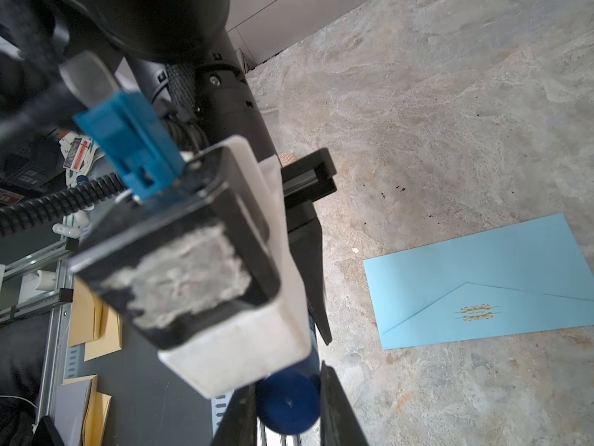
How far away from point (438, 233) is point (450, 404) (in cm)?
18.5

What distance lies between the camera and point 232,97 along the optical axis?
0.133m

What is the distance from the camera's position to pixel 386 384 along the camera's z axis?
0.298 meters

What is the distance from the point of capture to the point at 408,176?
0.365m

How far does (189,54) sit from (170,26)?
1.7 centimetres

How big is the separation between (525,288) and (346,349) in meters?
0.213

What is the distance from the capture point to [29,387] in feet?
2.106

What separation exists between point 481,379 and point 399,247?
16.0cm

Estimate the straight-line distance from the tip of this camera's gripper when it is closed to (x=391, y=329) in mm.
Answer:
262

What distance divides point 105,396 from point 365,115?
65.8 centimetres

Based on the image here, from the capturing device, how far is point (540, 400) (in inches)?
9.77

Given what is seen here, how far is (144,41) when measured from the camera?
0.097 metres

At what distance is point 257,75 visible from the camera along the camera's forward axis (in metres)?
0.542

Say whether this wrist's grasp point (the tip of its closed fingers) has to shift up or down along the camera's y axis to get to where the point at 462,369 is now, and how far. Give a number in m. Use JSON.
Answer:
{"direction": "down", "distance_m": 0.099}

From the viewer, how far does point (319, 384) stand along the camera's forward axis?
0.285 feet

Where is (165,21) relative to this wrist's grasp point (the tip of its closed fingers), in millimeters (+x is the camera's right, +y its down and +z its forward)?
(-43, -123, 1)

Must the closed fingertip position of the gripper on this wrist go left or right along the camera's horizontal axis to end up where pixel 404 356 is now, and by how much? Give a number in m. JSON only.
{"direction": "right", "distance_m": 0.135}

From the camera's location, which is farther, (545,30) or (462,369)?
(545,30)

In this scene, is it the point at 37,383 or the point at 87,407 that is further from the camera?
the point at 37,383

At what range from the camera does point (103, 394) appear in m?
0.440

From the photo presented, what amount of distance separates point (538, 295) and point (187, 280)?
370 mm

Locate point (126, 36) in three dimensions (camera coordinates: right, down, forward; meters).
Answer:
(-0.064, -0.064, 0.096)

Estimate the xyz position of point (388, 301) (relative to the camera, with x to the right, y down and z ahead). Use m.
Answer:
(0.118, 0.097, 0.323)

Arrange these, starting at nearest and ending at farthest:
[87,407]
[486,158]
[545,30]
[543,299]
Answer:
[543,299] → [486,158] → [545,30] → [87,407]

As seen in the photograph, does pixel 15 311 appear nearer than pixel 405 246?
No

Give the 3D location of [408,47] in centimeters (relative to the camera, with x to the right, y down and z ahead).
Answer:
(17.9, -26.2, 42.7)

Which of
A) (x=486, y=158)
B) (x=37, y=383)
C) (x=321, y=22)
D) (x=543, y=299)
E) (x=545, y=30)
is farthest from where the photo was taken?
(x=37, y=383)
